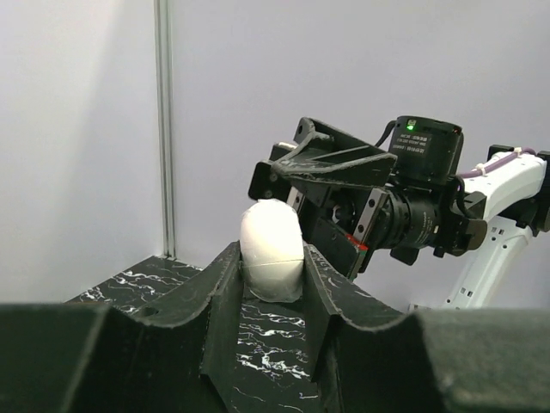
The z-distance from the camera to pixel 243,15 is 0.81 m.
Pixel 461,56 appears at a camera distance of 0.67 m.
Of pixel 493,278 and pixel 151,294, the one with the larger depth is pixel 151,294.
